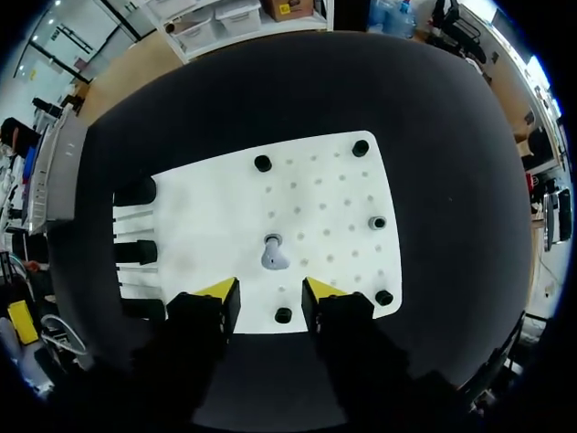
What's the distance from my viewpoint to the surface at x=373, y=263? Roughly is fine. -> 14 cm.
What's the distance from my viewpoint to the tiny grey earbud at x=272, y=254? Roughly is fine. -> 12 cm.
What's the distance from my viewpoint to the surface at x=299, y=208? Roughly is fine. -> 15 cm.
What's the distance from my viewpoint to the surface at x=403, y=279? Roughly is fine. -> 14 cm.
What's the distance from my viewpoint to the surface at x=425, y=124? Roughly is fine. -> 15 cm.
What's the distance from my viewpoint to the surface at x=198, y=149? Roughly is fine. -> 17 cm.
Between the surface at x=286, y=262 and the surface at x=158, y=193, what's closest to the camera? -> The surface at x=286, y=262.
